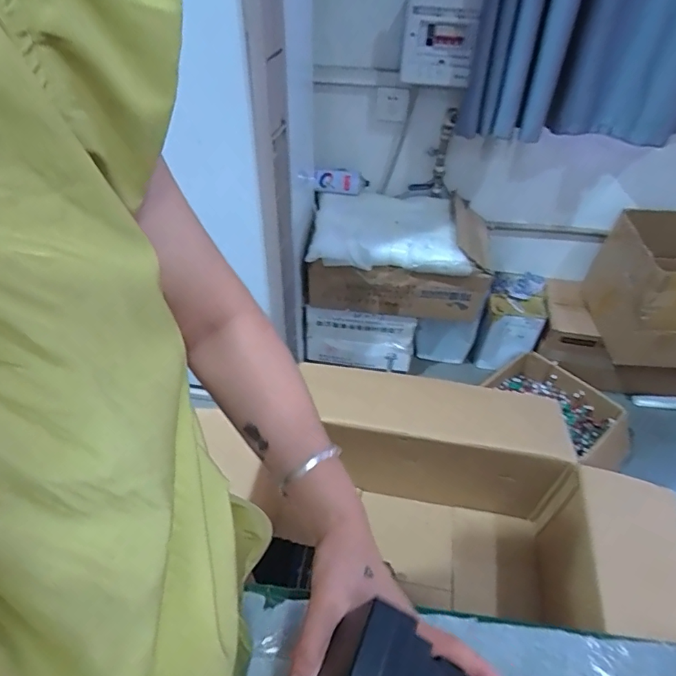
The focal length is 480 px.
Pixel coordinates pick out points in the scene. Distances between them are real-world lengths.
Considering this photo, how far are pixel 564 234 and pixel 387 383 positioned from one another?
0.97 m

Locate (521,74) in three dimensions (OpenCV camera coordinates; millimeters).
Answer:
(456, -654, 1193)

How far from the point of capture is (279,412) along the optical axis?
0.36 meters

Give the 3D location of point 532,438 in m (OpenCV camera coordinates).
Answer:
(0.350, 0.181, 0.864)

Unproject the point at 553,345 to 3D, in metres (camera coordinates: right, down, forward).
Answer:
(0.704, 0.024, 1.567)

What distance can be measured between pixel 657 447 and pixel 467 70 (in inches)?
48.36

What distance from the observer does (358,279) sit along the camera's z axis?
1381 millimetres

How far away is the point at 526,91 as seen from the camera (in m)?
1.23

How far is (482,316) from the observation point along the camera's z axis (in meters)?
1.55

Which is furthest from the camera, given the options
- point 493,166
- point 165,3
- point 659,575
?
point 493,166

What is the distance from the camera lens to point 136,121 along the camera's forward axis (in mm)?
207

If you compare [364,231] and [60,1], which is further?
[364,231]

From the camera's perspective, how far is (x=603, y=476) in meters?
0.82

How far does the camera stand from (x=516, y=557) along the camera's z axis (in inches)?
35.46

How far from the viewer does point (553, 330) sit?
1525 millimetres

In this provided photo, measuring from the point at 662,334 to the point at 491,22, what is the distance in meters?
0.91

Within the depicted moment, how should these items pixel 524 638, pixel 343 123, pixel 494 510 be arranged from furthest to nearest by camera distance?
1. pixel 343 123
2. pixel 494 510
3. pixel 524 638

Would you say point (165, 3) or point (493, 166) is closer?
point (165, 3)

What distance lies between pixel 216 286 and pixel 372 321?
1.17 metres

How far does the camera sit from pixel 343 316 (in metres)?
1.49

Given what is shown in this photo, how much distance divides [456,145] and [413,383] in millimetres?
981

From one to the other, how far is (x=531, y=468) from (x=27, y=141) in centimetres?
89.3

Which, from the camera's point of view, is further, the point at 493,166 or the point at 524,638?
the point at 493,166
